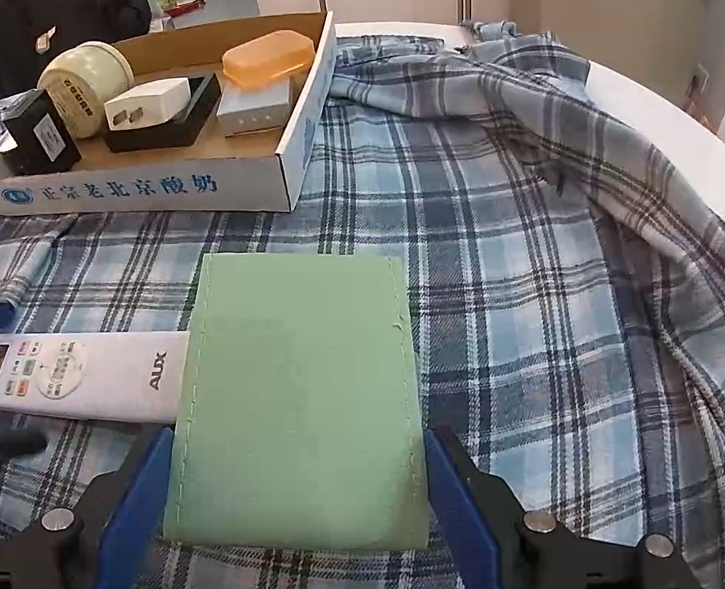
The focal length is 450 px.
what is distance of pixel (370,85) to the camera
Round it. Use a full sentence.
Along the camera's viewing axis, pixel (370,85) is 29 centimetres out.
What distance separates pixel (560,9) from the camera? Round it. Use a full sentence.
The distance between the lens and pixel (560,9) is 94 centimetres.
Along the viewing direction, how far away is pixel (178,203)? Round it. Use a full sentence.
Pixel (178,203) is at a depth of 23 centimetres.
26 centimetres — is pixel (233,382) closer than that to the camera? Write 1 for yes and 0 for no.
1
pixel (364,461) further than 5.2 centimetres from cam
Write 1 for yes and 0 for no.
1
